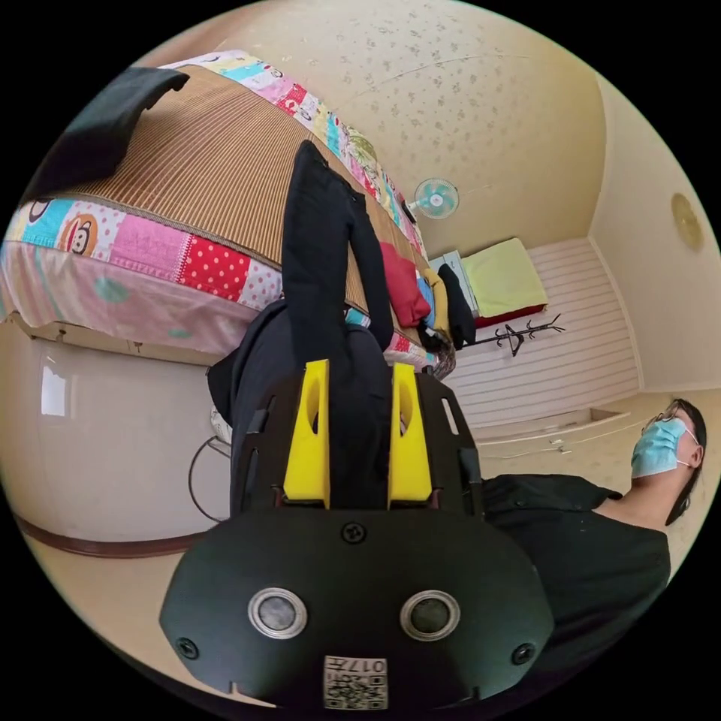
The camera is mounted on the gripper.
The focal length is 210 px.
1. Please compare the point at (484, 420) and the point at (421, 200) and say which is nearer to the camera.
point at (421, 200)
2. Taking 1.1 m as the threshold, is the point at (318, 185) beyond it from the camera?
nope
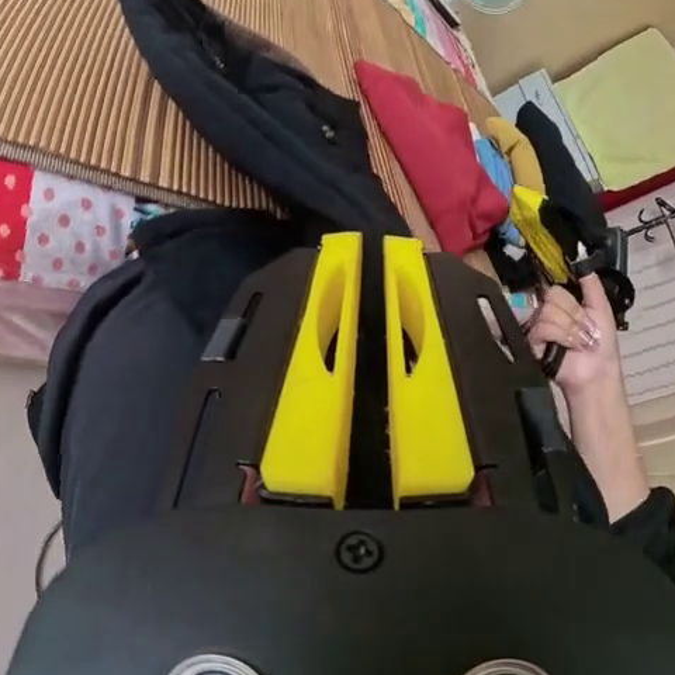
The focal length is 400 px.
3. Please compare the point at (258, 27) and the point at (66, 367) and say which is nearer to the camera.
point at (66, 367)
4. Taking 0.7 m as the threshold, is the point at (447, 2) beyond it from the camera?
yep
